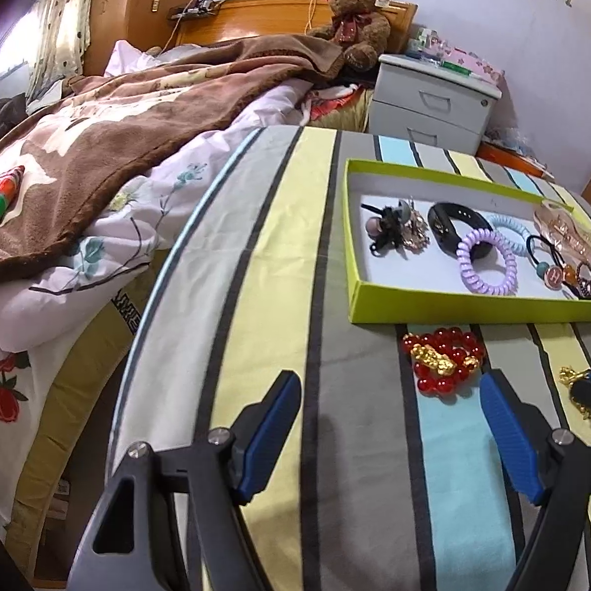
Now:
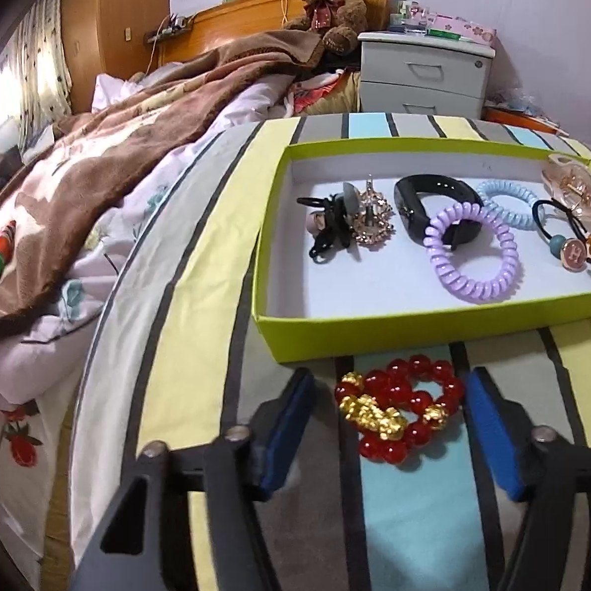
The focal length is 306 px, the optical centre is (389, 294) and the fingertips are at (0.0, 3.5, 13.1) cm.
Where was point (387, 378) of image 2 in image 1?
[435, 339]
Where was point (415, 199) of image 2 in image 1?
[448, 221]
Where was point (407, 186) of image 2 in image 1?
[442, 210]
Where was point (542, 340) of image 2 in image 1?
[529, 331]
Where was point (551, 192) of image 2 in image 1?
[540, 230]
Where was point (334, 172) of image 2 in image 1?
[381, 188]
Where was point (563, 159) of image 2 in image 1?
[552, 205]
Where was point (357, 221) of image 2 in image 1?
[406, 230]
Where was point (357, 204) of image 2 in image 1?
[408, 217]
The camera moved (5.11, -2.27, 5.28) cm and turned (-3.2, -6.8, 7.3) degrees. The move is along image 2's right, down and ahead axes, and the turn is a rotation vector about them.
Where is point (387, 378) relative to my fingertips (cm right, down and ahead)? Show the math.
Match in image 1: (435, 339)
Lens distortion: small
With the camera's turn undone = (435, 339) rotated by (3.2, 6.8, -7.3) degrees = (477, 314)
Disparity in x = 477 - 387 = 90 px
Pixels from centre = 477 - 389 = 88 px
Depth = (focal length * move right - pixels from centre * move ahead) / disparity = (306 * 5.11 - 88 * 5.28) / 90 = (1563.66 - 464.64) / 90 = 1099.02 / 90 = 12.2 cm
Right of the camera ~ -0.1 cm
Down from the camera ~ 3.5 cm
From the fingertips = (right, down, depth) - fingertips = (-0.1, 3.5, 12.2) - (0.0, 3.5, 13.1) = (-0.1, 0.0, -0.9) cm
Would closing now pinch that exact spot? yes
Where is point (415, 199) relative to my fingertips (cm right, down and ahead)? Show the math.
Match in image 1: (448, 221)
Lens distortion: small
With the camera's turn undone = (448, 221) rotated by (3.2, 6.8, -7.3) degrees = (476, 191)
Disparity in x = 476 - 415 = 61 px
Pixels from centre = 476 - 389 = 87 px
Depth = (focal length * move right - pixels from centre * move ahead) / disparity = (306 * 5.11 - 87 * 5.28) / 61 = (1563.66 - 459.36) / 61 = 1104.3 / 61 = 18.1 cm
Right of the camera ~ 1.6 cm
Down from the camera ~ -5.8 cm
From the fingertips = (right, down, depth) - fingertips = (1.6, -5.8, 18.1) - (0.0, 3.5, 13.1) = (1.6, -9.3, 5.0) cm
Would closing now pinch that exact spot? no
